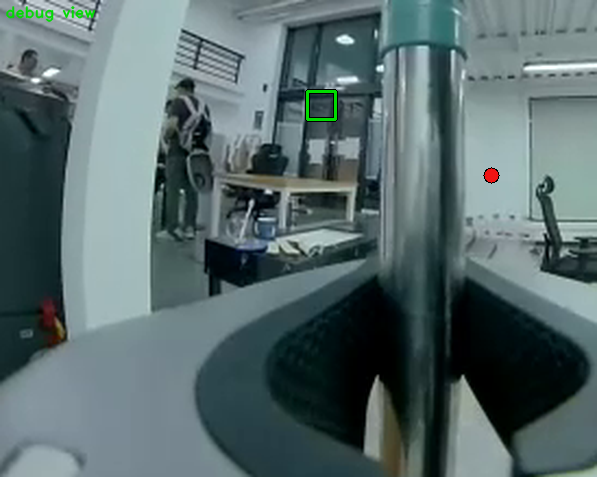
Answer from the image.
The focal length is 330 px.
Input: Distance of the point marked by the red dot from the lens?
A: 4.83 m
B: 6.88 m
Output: A
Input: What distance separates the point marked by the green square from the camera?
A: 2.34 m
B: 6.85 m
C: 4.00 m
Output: B
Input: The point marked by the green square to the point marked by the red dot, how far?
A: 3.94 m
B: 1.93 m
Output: A
